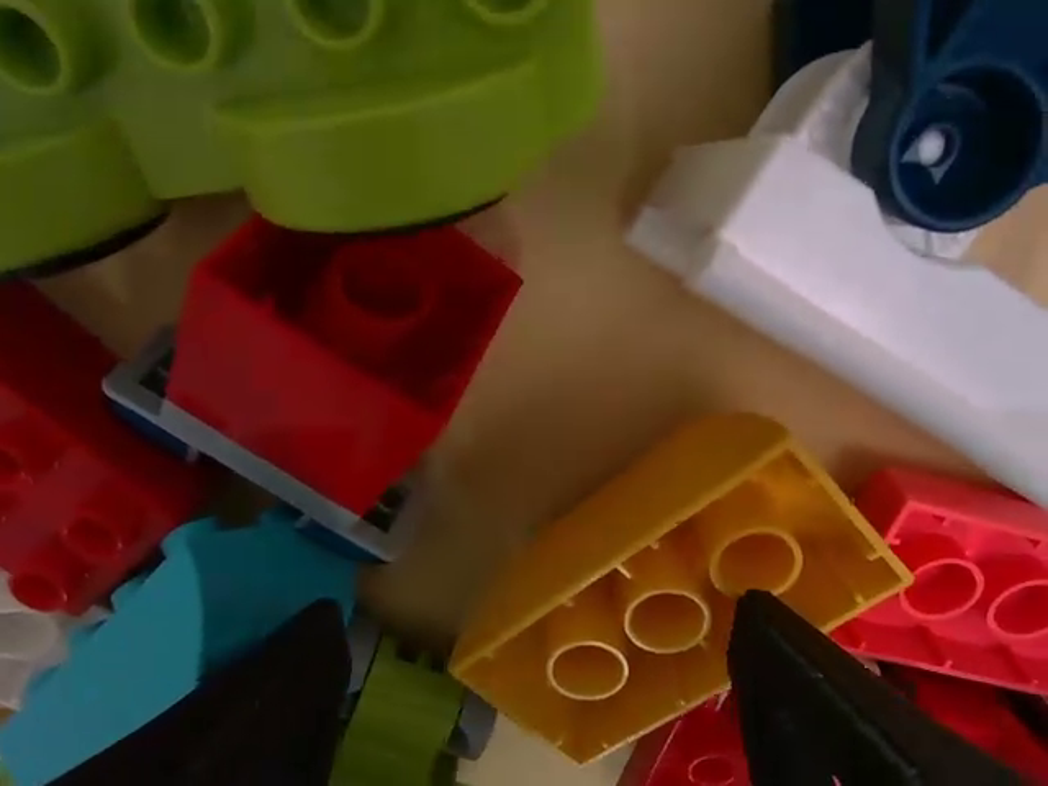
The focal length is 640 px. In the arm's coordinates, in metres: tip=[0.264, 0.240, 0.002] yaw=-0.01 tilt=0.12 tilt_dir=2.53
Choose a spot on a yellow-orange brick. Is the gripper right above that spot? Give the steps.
Yellow-orange brick: at (662, 590)
Spot straight below the gripper: (545, 604)
Offset right in the image: about 0.018 m
Offset up in the image: about 0.006 m
Image right, in the arm's axes = (cos(yaw), sin(yaw)) = (cos(-0.01), sin(-0.01)) = (1.000, -0.010)
Image up, in the arm's axes = (-sin(yaw), cos(yaw)) = (0.010, 1.000)
Move = offset right * image right + offset up * image up = 0.018 * (1.000, -0.010) + 0.006 * (0.010, 1.000) = (0.018, 0.006) m
Target = tip + move = (0.264, 0.240) + (0.018, 0.006) = (0.282, 0.246) m
Length of the move = sqrt(0.018^2 + 0.006^2) = 0.019 m
Lined up (within 0.02 m)? 0.019 < 0.02, so yes
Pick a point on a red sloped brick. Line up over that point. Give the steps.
Red sloped brick: at (334, 369)
Spot straight below the gripper: (545, 604)
Offset right in the image: about -0.023 m
Offset up in the image: about 0.043 m
Image right, in the arm's axes = (cos(yaw), sin(yaw)) = (cos(-0.01), sin(-0.01)) = (1.000, -0.010)
Image up, in the arm's axes = (-sin(yaw), cos(yaw)) = (0.010, 1.000)
Move = offset right * image right + offset up * image up = -0.023 * (1.000, -0.010) + 0.043 * (0.010, 1.000) = (-0.023, 0.043) m
Target = tip + move = (0.264, 0.240) + (-0.023, 0.043) = (0.241, 0.283) m
Length of the move = sqrt((-0.023)^2 + 0.043^2) = 0.049 m
Lined up to begin with (within 0.02 m)? 0.049 >= 0.02, so no
